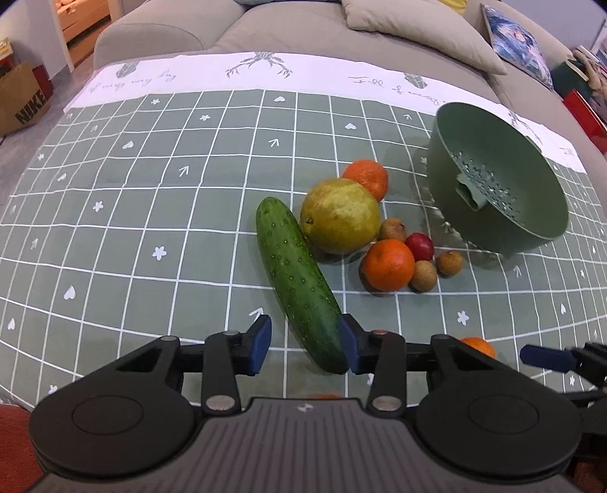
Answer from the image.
**Question:** Relative to the red fruit at pixel [420, 245], how far left/right, up/down and forward/back is the cucumber at pixel [308, 303], using the camera's directions? Answer in m. Count right and down and forward as positive.
**Answer:** [-0.102, 0.042, -0.048]

**Question:** In image coordinates, must the cucumber at pixel [308, 303] move up or down to reach the green bowl at pixel [494, 185]?
**Answer:** up

**Question:** relative to the camera, is the green bowl at pixel [494, 185] farther or closer than the cucumber at pixel [308, 303]?
**Answer:** farther

**Question:** Quick one: the cucumber at pixel [308, 303] narrower than 0.06 m? True or false?
**Answer:** true

**Question:** Holding the camera still, in which sideways direction must the green bowl at pixel [494, 185] be moved to be centred in the image?
**Answer:** left

